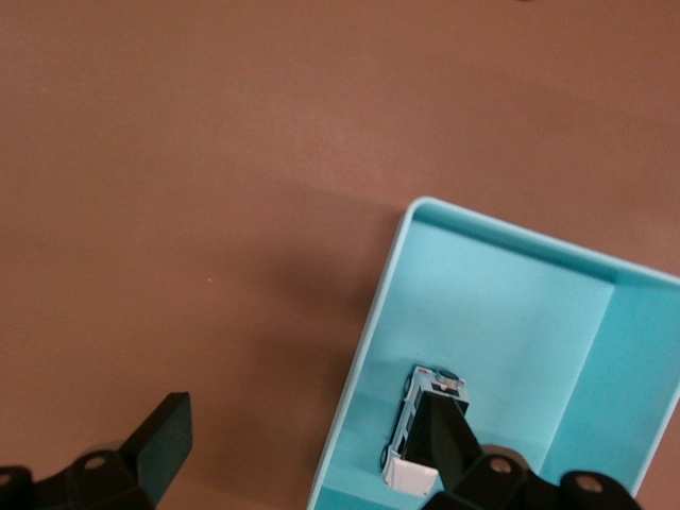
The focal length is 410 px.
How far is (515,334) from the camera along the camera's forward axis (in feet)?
1.336

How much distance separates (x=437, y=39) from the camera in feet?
1.244

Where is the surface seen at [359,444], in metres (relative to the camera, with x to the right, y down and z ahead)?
(0.018, 0.194, 0.423)

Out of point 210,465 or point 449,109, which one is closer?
point 449,109

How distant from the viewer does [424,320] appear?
16.02 inches

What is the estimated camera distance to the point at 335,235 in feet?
1.314

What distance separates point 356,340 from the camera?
0.412 meters

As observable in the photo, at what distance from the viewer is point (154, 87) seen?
38.7 cm

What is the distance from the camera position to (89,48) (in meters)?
0.384

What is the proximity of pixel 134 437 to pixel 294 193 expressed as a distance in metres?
0.300

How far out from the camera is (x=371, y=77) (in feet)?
1.259

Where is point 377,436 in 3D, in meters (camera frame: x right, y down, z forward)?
(0.036, 0.185, 0.421)

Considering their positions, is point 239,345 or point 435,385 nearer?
point 435,385

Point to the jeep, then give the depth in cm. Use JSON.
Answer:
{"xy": [409, 421], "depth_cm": 37.8}

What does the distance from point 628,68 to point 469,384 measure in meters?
0.336

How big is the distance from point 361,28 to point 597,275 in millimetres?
326

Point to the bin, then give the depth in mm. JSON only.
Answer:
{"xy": [510, 308], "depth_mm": 404}

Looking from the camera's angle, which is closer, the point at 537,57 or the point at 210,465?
the point at 537,57

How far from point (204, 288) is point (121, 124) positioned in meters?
0.176
